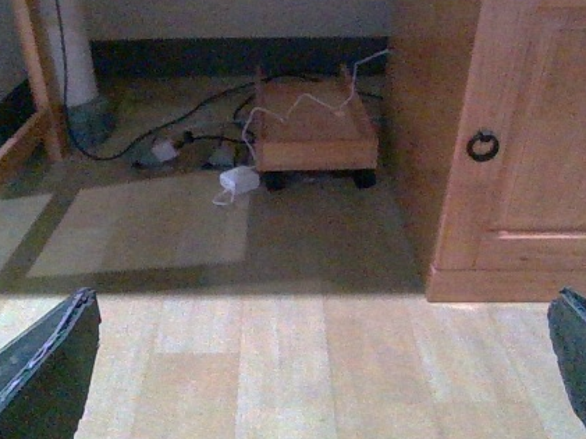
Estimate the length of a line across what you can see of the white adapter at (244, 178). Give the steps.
Real size ≈ 8.0 cm
Endpoints: (222, 186), (257, 174)
Apparent size = √((257 - 222)² + (186 - 174)²) = 37 px
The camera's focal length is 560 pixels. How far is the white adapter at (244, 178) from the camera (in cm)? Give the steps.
Depth = focal length · real size / apparent size = 560 · 8.0 / 37 = 121.1 cm
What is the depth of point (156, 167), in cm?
125.8
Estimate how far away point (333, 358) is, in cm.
78.5
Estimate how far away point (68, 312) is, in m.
0.09
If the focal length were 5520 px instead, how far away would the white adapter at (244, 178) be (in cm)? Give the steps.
Depth = focal length · real size / apparent size = 5520 · 8.0 / 37 = 1193.5 cm
